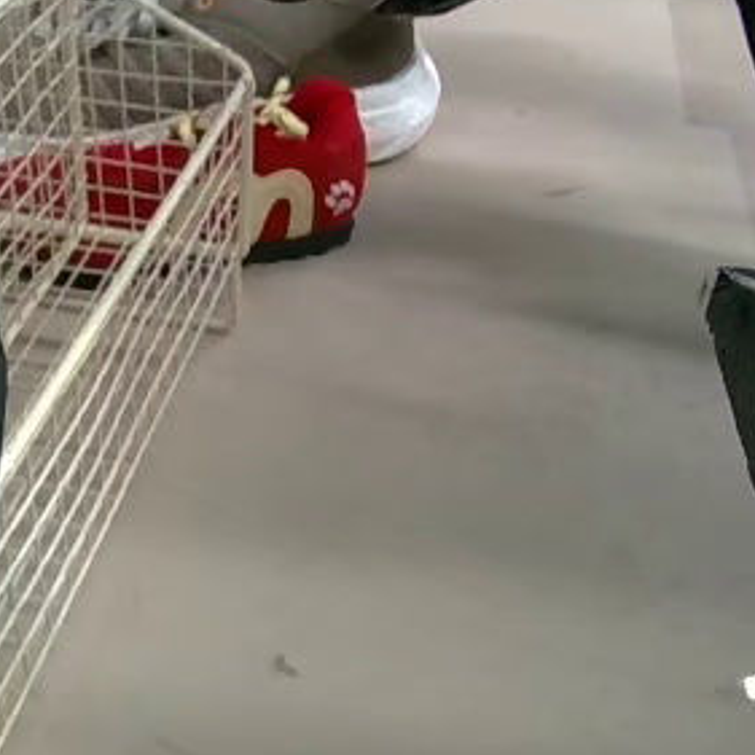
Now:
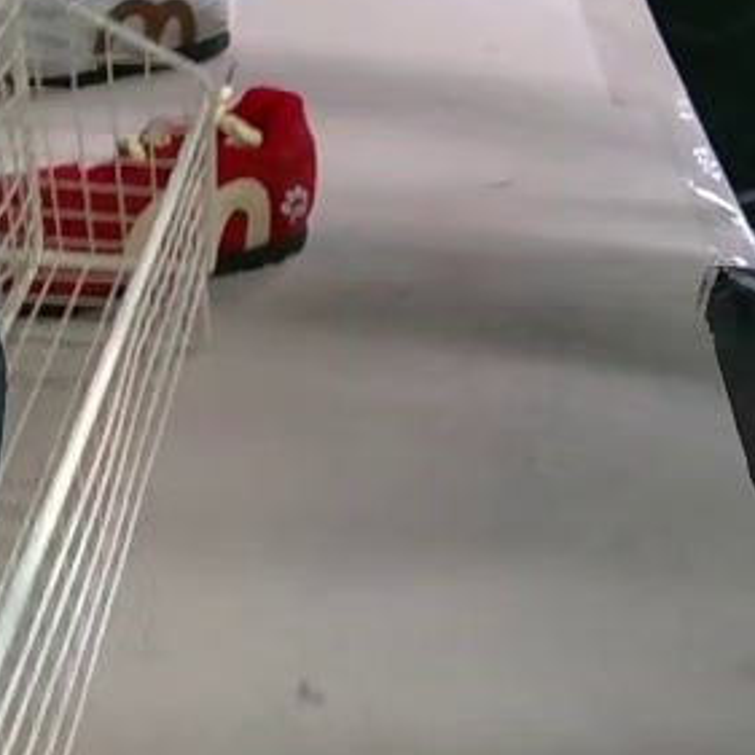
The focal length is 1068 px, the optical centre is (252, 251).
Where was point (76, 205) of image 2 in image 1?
[119, 182]
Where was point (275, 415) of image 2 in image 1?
[293, 401]
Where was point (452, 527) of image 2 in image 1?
[449, 526]
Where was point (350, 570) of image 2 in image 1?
[341, 557]
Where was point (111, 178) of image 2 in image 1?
[153, 159]
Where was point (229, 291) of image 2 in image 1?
[267, 278]
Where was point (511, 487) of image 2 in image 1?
[516, 493]
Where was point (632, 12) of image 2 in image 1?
[725, 29]
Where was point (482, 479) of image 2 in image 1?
[487, 482]
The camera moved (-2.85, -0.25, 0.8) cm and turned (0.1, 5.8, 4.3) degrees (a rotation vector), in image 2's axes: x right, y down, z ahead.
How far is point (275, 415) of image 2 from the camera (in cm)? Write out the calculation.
Match in image 1: (293, 401)
Lens distortion: small
With the camera's turn undone = (293, 401) rotated by (-0.1, -5.8, -4.3) degrees = (196, 404)
Shift in x = 196 − 275 = -79 px
Pixels from centre = 196 − 252 = -56 px
Depth = (focal length × move right − pixels from centre × move ahead) ÷ shift = (1068 × (-2.85) − (-56) × 0.8) ÷ (-79) = (-3043.8 − (-44.8)) ÷ (-79) = -2999 ÷ (-79) = 38.0 cm
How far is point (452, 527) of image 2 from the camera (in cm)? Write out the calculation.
Match in image 1: (449, 526)
Lens distortion: small
With the camera's turn undone = (449, 526) rotated by (-0.1, -5.8, -4.3) degrees = (359, 513)
Shift in x = 359 − 452 = -93 px
Pixels from centre = 359 − 252 = 107 px
Depth = (focal length × move right − pixels from centre × move ahead) ÷ shift = (1068 × (-2.85) − 107 × 0.8) ÷ (-93) = (-3043.8 − 85.6) ÷ (-93) = -3129.4 ÷ (-93) = 33.6 cm
